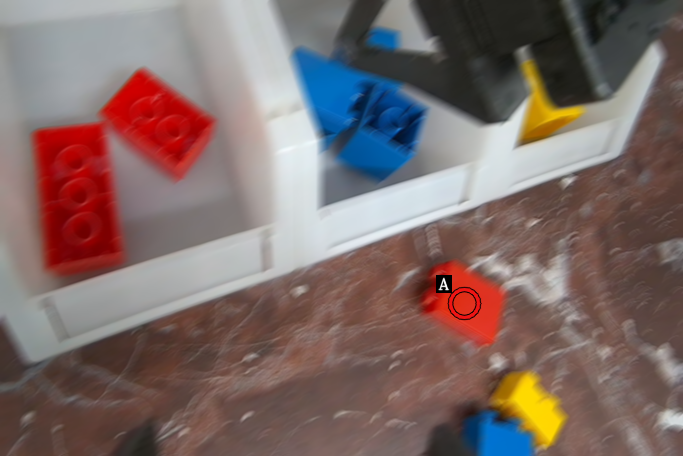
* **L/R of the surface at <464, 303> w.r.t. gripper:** right
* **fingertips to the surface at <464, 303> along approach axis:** 0.136 m
